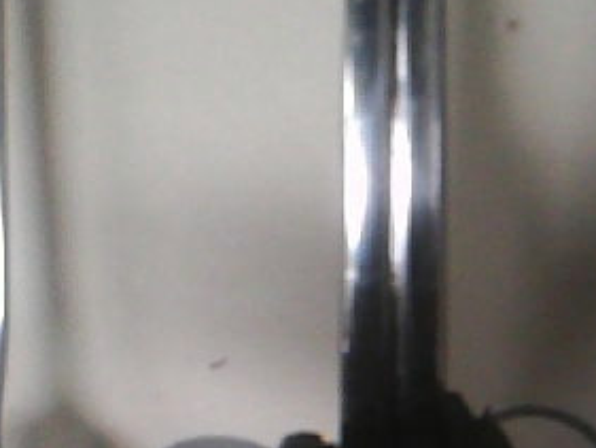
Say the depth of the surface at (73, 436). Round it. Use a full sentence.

The range from the camera to the surface at (73, 436) is 0.16m.

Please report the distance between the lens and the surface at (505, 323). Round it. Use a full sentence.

The distance between the lens and the surface at (505, 323) is 0.13m.

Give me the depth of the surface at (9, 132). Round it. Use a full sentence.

The surface at (9, 132) lies at roughly 0.15m from the camera.

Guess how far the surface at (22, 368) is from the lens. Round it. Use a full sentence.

The picture puts the surface at (22, 368) at a depth of 0.16m.

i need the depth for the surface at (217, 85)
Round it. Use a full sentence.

The camera is separated from the surface at (217, 85) by 0.14m.

